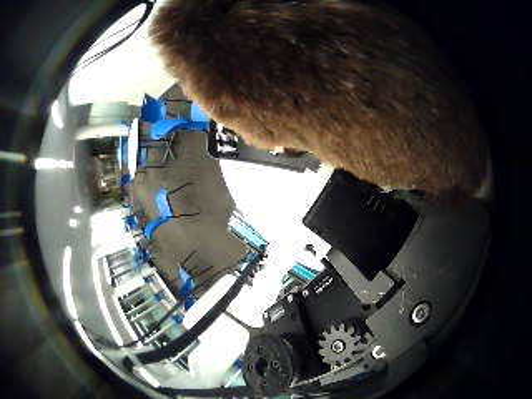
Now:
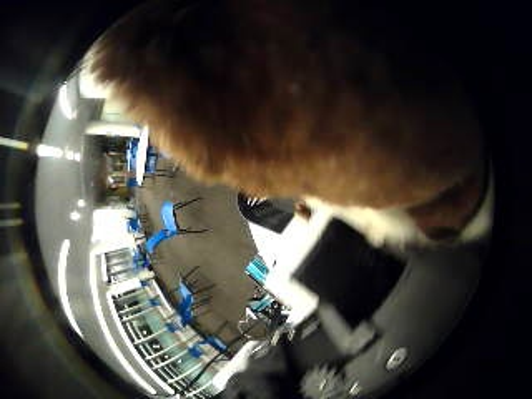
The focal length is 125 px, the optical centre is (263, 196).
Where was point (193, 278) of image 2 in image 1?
[191, 264]
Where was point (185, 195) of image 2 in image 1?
[175, 182]
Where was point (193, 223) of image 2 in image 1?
[186, 208]
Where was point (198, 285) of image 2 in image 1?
[197, 270]
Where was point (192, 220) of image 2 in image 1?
[184, 205]
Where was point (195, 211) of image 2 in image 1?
[186, 196]
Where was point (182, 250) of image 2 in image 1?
[178, 236]
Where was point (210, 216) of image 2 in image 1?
[201, 199]
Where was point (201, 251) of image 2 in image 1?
[196, 235]
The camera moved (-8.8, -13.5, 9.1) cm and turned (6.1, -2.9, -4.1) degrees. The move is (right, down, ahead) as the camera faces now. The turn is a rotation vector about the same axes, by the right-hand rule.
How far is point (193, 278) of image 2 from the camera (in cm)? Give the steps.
Same point in image 1: (191, 264)
Lens distortion: too large to triangulate
Estimated depth: about 230.4 cm
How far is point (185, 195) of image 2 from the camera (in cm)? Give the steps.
Same point in image 1: (175, 182)
Lens distortion: too large to triangulate
Estimated depth: about 213.6 cm
